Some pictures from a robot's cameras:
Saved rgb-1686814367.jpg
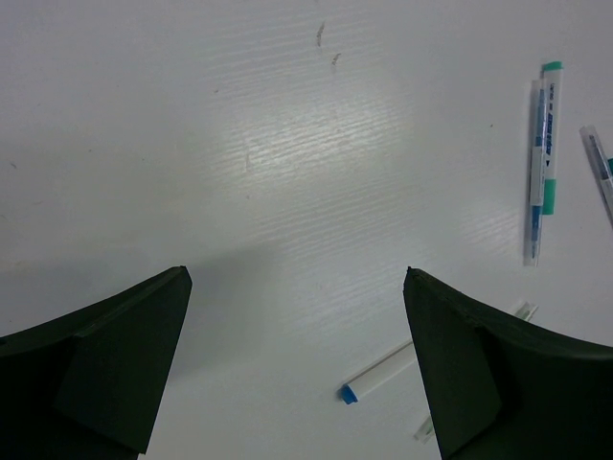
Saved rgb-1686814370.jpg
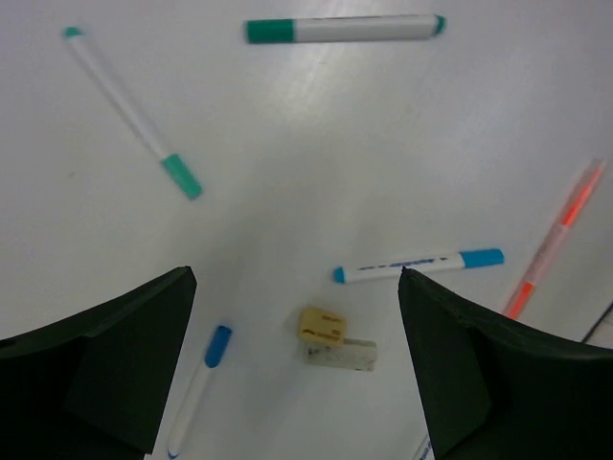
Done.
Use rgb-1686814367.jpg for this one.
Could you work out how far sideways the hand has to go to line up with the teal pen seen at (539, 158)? 0.195 m to the right
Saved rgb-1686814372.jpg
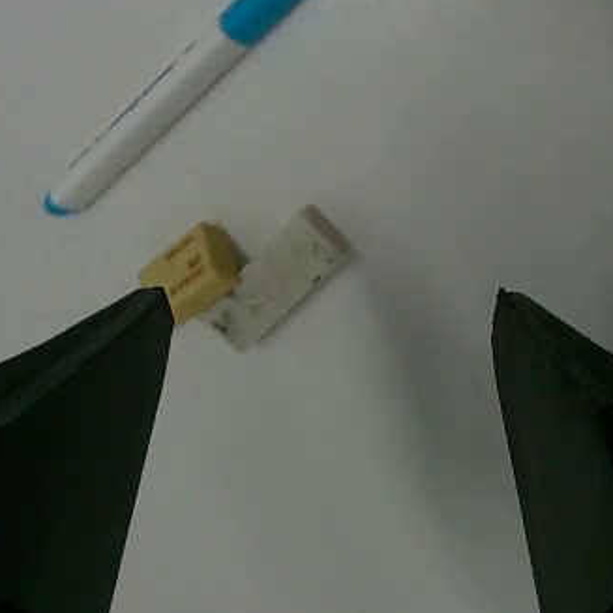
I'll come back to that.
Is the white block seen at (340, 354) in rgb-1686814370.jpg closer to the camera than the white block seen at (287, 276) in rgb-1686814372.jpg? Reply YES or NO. NO
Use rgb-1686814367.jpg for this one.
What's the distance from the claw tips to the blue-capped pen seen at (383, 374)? Approximately 0.164 m
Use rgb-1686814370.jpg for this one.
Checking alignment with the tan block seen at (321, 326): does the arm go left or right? Right
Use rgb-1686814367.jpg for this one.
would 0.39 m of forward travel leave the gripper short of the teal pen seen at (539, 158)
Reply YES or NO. NO
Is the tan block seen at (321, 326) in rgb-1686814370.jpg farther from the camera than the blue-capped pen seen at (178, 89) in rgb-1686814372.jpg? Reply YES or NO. YES
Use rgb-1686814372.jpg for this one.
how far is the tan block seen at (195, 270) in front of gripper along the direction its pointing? Approximately 0.057 m
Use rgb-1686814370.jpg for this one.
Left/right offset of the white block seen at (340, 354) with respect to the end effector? 0.030 m to the right
